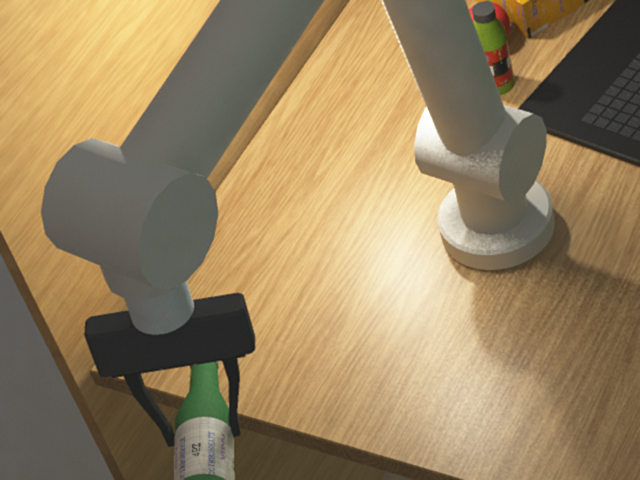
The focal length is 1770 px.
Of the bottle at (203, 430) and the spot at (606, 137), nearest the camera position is the bottle at (203, 430).
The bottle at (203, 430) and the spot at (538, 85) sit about 2.7ft from each other.
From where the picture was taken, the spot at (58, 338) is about 7.1ft away.
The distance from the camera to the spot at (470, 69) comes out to 6.4ft.
